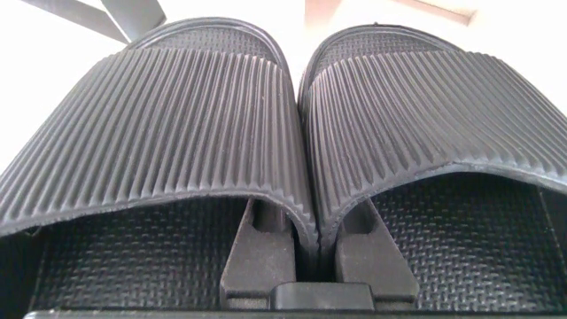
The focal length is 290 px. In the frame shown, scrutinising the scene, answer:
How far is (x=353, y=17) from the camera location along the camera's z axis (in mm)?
360

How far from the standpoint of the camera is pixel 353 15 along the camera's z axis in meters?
0.360

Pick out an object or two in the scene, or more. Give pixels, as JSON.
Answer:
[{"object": "black slippers", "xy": [204, 115]}]

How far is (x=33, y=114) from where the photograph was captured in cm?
72.0
